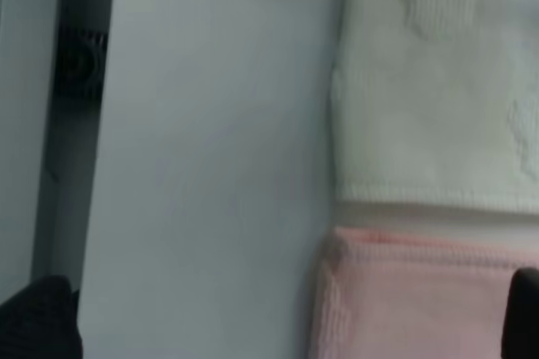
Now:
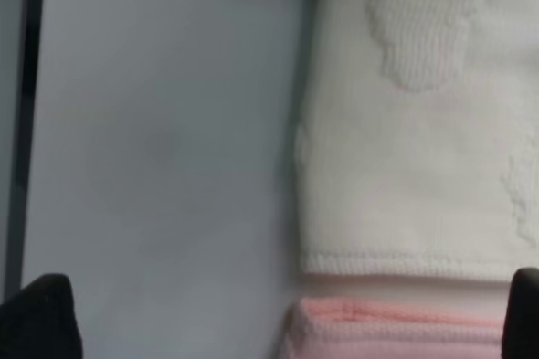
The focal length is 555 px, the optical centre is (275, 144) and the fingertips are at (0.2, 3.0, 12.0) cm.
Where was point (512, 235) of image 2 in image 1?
[516, 170]
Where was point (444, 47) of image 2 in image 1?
[457, 2]
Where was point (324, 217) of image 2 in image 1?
[357, 151]
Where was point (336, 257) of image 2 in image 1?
[367, 186]
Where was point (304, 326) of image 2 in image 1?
[340, 246]
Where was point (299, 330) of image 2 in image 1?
[334, 251]
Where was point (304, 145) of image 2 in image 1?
[340, 86]
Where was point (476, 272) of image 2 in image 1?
[486, 203]
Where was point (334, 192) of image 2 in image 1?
[365, 129]
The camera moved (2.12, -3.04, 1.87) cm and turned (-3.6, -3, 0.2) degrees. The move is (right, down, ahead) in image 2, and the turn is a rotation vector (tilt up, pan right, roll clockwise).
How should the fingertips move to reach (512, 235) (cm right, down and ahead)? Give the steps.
Match in image 1: (516, 170)
Lens distortion: small
Corrected for the turn = (516, 170) rotated by (3.6, 3, -0.2) degrees = (551, 134)
Shift in y = 134 − 235 = -101 px
Pixels from centre = 134 − 144 = -10 px
Depth = (focal length × move down − pixels from centre × move ahead) / shift = (555 × (-3.04) − (-10) × 1.87) / (-101) = (-1687.2 − (-18.7)) / (-101) = -1668.5 / (-101) = 16.5 cm
Right of the camera = (x − centre x) × depth / focal length = (512 − 275) × 16.5 / 555 = 7.0 cm
Down from the camera = (y − centre y) × depth / focal length = (235 − 144) × 16.5 / 555 = 2.7 cm
Offset = (right, down, depth) − fingertips = (7.0, 2.7, 16.5) − (0.2, 3.0, 12.0) = (6.8, -0.3, 4.5) cm
Is that point where the fingertips would close? no
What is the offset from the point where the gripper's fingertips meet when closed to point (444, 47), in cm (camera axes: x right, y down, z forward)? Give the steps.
Match in image 1: (457, 2)
Lens distortion: small
Corrected for the turn = (457, 2) rotated by (3.6, 3, -0.2) degrees = (493, -40)
Shift in y = -40 − 47 = -87 px
Pixels from centre = -40 − 144 = -184 px
Depth = (focal length × move down − pixels from centre × move ahead) / shift = (555 × (-3.04) − (-184) × 1.87) / (-87) = (-1687.2 − (-344.08)) / (-87) = -1343.12 / (-87) = 15.4 cm
Right of the camera = (x − centre x) × depth / focal length = (444 − 275) × 15.4 / 555 = 4.7 cm
Down from the camera = (y − centre y) × depth / focal length = (47 − 144) × 15.4 / 555 = -2.7 cm
Offset = (right, down, depth) − fingertips = (4.7, -2.7, 15.4) − (0.2, 3.0, 12.0) = (4.5, -5.7, 3.4) cm
Is that point where the fingertips would close? no
